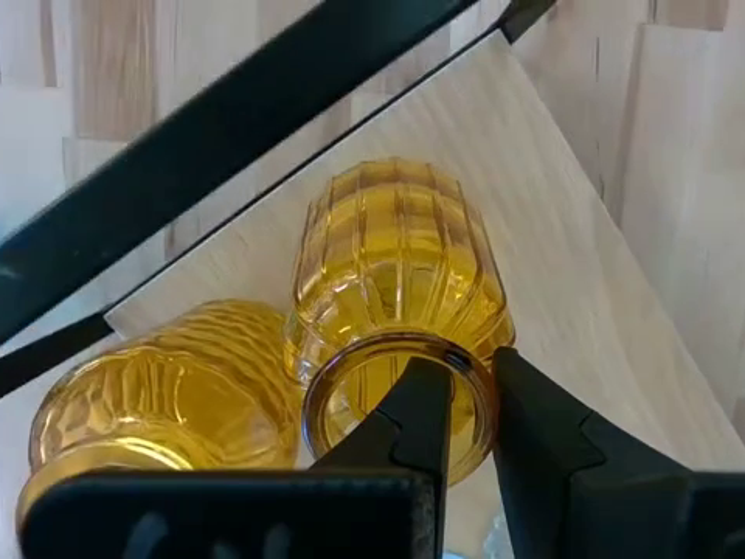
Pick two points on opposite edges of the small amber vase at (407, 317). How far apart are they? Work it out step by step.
True size: about 4.8 cm
Edge pixels: (293, 296), (513, 337)
Size in the image = sqrt((513 - 293)^2 + (337 - 296)^2) = 224 px
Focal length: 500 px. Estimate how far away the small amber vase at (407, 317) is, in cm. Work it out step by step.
Depth = focal length * true size / size in the image = 500 * 4.8 / 224 = 10.7 cm
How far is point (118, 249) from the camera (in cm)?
6.9
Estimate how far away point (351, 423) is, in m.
0.100
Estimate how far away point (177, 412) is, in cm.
12.6
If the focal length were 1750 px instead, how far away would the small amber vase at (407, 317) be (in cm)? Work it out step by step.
Depth = focal length * true size / size in the image = 1750 * 4.8 / 224 = 37.5 cm
